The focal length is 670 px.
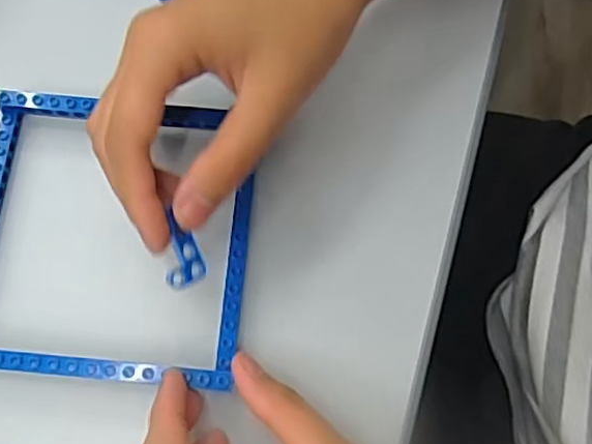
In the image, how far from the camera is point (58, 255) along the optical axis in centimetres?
31.1

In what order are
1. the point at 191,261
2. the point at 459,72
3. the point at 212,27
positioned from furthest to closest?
the point at 459,72 → the point at 191,261 → the point at 212,27

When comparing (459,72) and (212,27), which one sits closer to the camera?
(212,27)

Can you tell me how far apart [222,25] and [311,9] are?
0.04 m

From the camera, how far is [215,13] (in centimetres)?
24.2

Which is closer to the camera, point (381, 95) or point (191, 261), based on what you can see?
point (191, 261)

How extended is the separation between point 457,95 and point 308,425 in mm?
185

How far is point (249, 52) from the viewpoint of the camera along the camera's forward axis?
0.25 meters

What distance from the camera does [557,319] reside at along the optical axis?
0.42 metres

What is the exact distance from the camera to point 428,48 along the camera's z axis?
347 millimetres

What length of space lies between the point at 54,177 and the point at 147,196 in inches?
3.58

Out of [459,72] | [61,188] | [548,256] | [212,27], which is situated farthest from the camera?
[548,256]

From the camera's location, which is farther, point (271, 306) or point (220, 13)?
point (271, 306)

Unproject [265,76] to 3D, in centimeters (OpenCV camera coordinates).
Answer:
(-1.2, -5.5, 24.8)

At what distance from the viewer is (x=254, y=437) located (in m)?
0.31

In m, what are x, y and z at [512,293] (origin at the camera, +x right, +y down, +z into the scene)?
(0.139, 0.045, 0.465)

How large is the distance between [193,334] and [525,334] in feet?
0.77

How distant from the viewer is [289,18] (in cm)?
25.2

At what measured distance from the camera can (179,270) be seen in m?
0.27

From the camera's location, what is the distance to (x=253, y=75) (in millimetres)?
247

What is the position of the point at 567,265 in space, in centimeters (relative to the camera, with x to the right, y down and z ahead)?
(15.8, 2.4, 42.4)

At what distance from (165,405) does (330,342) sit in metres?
0.09

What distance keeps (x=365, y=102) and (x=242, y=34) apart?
0.385 feet
